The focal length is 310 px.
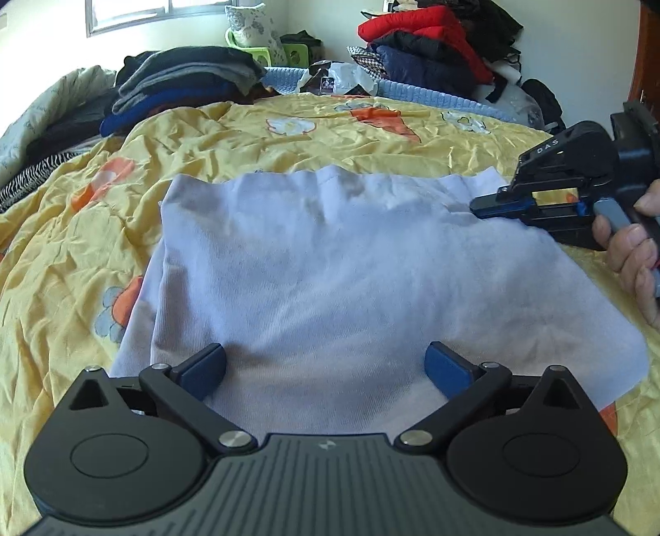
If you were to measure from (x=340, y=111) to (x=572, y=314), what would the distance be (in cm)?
42.3

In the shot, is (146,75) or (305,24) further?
(305,24)

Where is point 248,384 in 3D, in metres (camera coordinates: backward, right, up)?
(-0.133, -0.036, -0.051)

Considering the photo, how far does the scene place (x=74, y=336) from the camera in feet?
0.46

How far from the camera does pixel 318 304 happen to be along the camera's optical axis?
17.1 cm

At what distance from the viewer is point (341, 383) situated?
0.14 metres

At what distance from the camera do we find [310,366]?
14.2 centimetres

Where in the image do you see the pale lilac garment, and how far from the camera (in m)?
[351,264], 0.195 m

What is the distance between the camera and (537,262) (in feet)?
0.66

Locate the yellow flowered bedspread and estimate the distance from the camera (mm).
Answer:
[83,231], 203 mm

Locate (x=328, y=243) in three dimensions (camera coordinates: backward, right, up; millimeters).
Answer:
(-208, 2, 22)

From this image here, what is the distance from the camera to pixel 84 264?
18.1 centimetres

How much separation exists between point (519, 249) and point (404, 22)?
144.8 centimetres

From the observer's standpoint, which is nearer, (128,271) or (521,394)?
(521,394)

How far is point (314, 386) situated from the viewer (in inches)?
5.32

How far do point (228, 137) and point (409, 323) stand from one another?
31.4cm

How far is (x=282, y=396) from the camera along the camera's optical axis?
0.430 feet

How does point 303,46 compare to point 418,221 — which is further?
point 303,46

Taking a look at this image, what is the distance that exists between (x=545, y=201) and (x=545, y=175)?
0.12m
